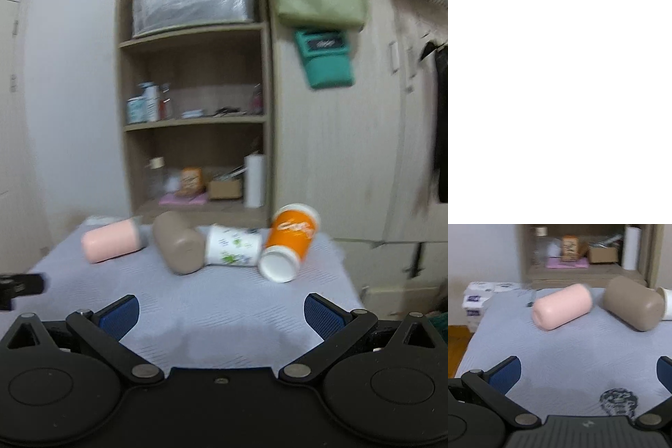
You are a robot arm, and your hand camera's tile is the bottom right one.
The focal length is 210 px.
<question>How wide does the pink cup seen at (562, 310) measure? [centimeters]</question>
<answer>About 6 centimeters</answer>
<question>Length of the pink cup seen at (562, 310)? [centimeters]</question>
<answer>About 12 centimeters</answer>
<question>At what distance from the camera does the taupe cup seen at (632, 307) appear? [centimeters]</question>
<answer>About 37 centimeters</answer>
